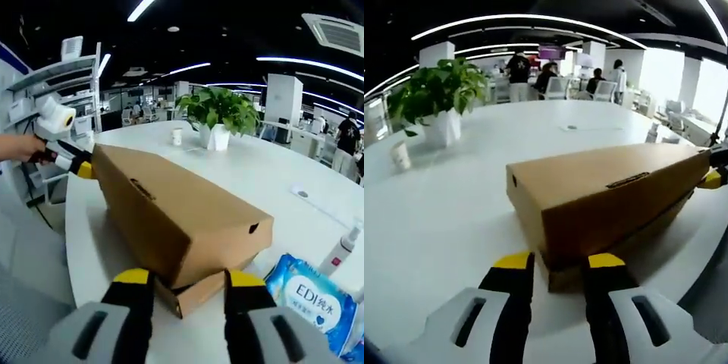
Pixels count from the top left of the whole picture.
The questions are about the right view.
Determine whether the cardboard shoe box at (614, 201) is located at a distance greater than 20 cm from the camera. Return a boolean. false
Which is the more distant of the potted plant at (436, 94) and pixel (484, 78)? pixel (484, 78)
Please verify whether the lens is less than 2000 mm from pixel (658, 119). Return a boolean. false
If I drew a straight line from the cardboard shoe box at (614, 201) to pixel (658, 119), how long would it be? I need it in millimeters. approx. 4770 mm
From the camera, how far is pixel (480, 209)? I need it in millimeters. approx. 275 mm
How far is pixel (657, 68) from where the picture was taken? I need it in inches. approx. 124.3 in
